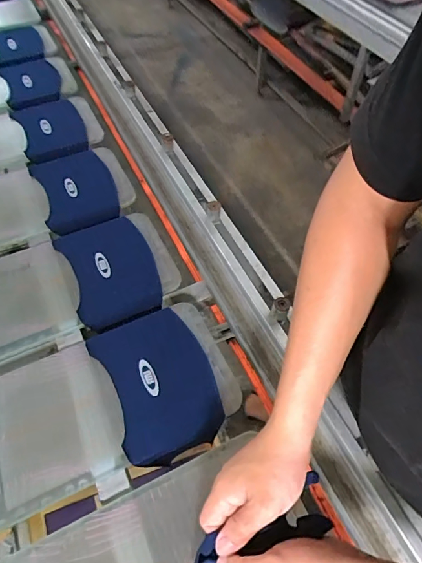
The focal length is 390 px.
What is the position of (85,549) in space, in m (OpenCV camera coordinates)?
(-0.147, 0.314, 0.453)

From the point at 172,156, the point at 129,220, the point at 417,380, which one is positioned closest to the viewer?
the point at 417,380

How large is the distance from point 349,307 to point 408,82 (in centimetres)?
18.7

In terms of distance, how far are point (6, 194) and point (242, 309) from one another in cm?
52.4

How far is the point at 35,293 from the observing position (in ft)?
2.175

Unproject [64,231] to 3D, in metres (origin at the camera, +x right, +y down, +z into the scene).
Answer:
(-0.280, -0.096, 0.744)

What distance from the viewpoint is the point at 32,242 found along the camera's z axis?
2.363 ft

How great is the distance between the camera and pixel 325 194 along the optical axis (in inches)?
14.59

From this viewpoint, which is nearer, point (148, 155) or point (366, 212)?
point (366, 212)

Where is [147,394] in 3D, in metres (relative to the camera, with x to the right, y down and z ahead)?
(-0.092, 0.163, 0.557)

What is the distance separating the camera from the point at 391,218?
347 mm

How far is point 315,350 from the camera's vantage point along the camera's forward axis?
1.196 feet

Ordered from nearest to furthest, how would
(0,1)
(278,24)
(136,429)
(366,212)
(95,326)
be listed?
(366,212) < (136,429) < (95,326) < (0,1) < (278,24)

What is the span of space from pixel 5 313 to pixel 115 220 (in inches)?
10.17

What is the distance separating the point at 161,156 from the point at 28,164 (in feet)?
0.960

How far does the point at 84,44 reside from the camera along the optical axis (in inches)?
42.05

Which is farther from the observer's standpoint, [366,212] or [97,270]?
[97,270]

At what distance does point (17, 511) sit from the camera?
1.562 feet

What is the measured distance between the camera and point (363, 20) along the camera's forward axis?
133.3cm

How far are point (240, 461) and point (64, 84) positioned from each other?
3.351 ft

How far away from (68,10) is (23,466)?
1.276m

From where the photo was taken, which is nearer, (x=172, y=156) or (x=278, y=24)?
(x=172, y=156)

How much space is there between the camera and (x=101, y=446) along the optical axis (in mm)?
513
